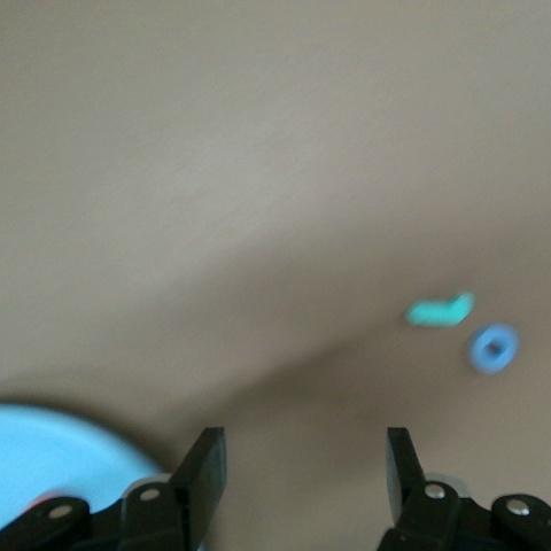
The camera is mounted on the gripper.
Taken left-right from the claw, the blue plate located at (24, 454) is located 0.149 m to the left.
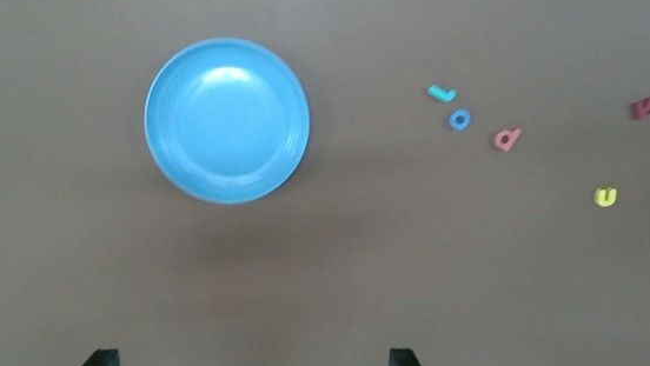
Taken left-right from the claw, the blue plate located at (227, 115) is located 0.061 m to the left.
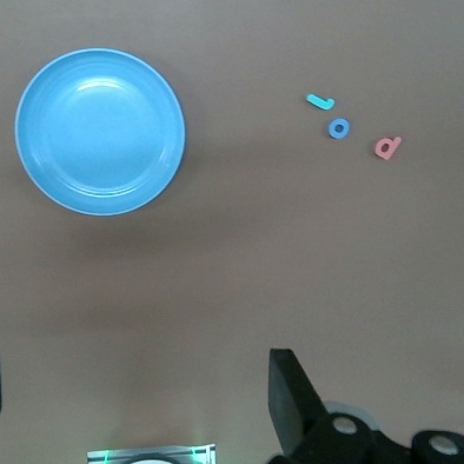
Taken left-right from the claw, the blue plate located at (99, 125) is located 0.069 m to the left.
